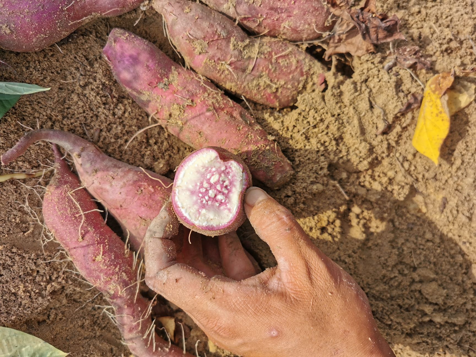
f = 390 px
<question>Can you tell how far the pink sweet potato seen at [192, 107] is from the camera? [centimetres] Format: JSON</question>
<answer>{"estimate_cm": 30.4}</answer>
<question>Can you tell how far the brown dried leaf seen at [376, 27] is from the camera? [centimetres] Format: JSON</question>
<answer>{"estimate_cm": 30.0}</answer>
<question>Can you tell how far the tapered end of sweet potato seen at [211, 191] is from the camera? [centimetres] Format: JSON</question>
<answer>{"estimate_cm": 26.2}</answer>
<question>Can you tell how far the spot at pixel [116, 3] is from the camera? [centimetres] Format: JSON</question>
<answer>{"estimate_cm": 30.0}</answer>
<question>Can you tell how far the yellow dried leaf seen at [433, 116] is from the camera? [centimetres] Format: JSON</question>
<answer>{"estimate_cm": 30.0}</answer>
<question>Can you tell how far the spot at pixel [251, 239] is from the camera? [centimetres] Format: JSON</question>
<answer>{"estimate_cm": 33.3}</answer>
<question>How far is it from the spot at pixel [116, 3] over to the tapered end of sweet potato seen at [211, 191]? [centimetres] Format: JSON</question>
<answer>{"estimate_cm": 16.5}</answer>
